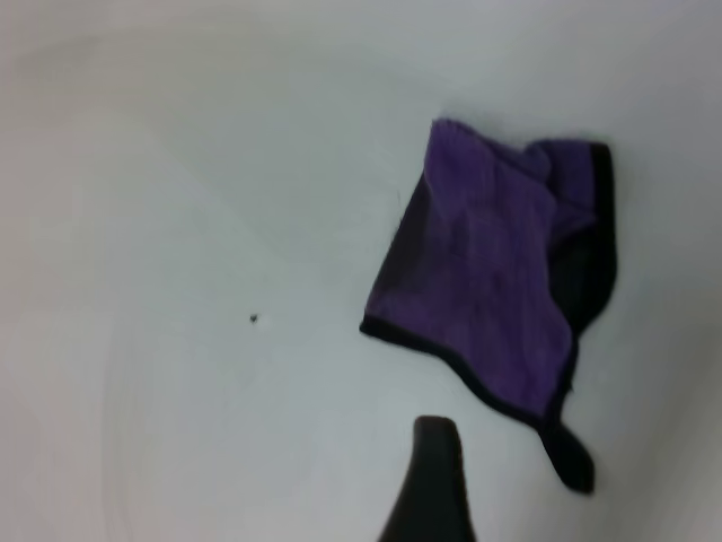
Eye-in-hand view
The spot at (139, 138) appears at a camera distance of 0.346 m.
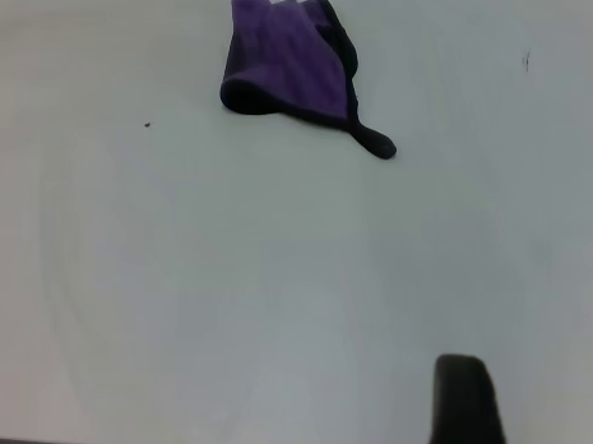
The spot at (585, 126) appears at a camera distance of 0.585 m.
